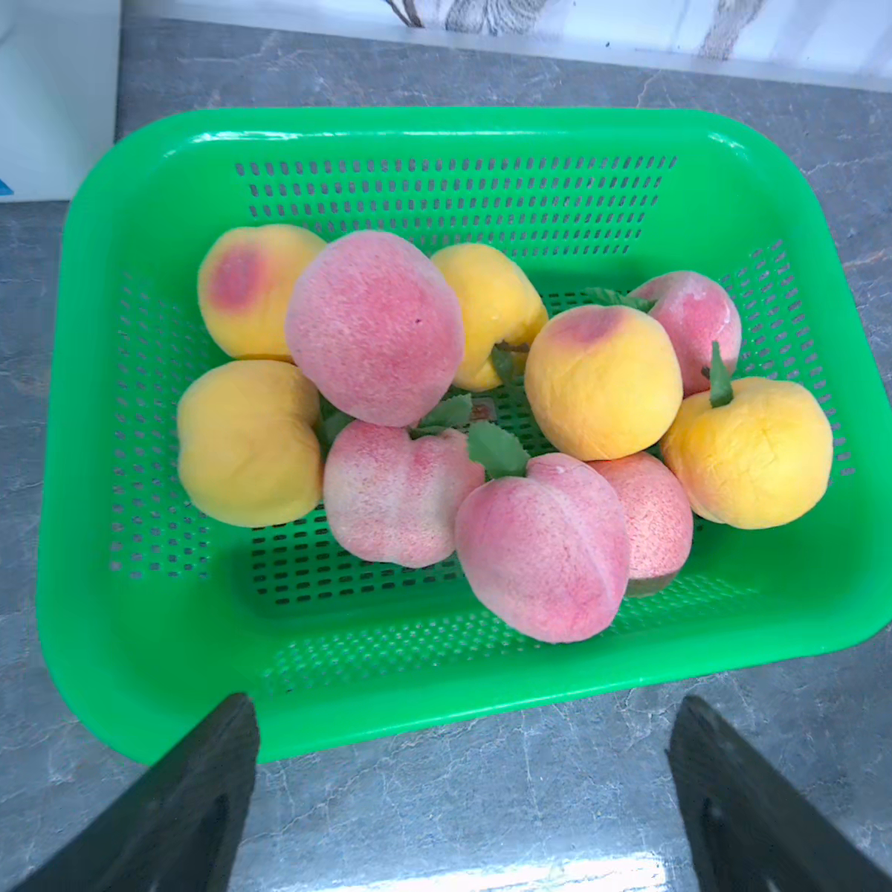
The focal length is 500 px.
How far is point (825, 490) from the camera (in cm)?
23.9
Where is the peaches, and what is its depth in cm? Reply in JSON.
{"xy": [605, 381], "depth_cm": 23.2}
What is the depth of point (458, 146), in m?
0.263
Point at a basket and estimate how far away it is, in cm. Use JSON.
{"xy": [505, 127], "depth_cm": 26.3}
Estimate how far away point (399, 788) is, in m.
0.261
